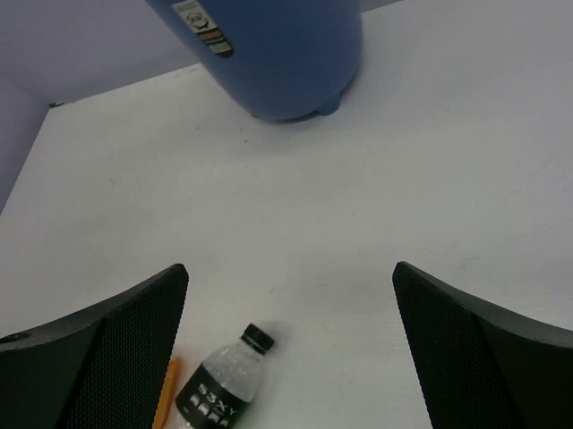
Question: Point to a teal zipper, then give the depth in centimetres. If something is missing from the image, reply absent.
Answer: absent

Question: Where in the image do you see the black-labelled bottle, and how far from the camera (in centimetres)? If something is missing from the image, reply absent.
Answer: [219, 393], 32.0 cm

